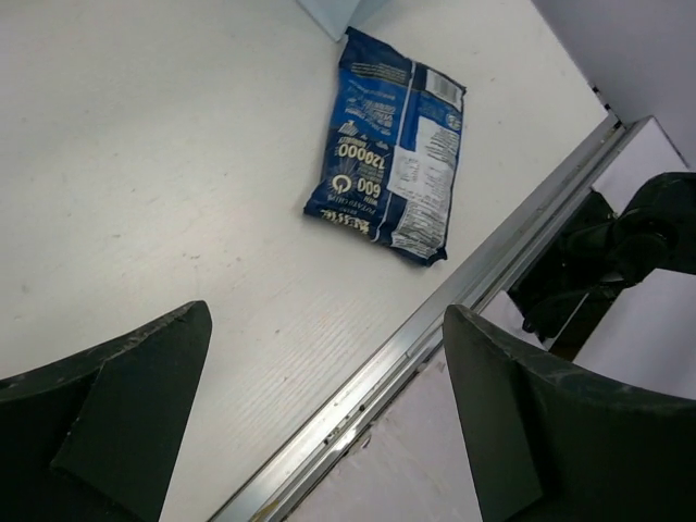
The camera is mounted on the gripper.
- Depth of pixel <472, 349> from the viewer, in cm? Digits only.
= 11.6
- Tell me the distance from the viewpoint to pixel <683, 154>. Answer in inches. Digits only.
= 23.8
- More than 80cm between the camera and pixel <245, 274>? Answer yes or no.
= no
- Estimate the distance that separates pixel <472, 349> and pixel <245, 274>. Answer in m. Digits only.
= 0.253
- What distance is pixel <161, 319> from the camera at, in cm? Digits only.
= 12.2
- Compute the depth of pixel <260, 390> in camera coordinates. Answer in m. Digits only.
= 0.330
